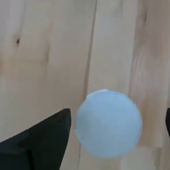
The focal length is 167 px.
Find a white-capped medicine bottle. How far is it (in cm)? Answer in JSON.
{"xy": [108, 123], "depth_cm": 11.0}
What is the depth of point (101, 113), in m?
0.110
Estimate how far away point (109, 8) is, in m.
0.177
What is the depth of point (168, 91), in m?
0.180
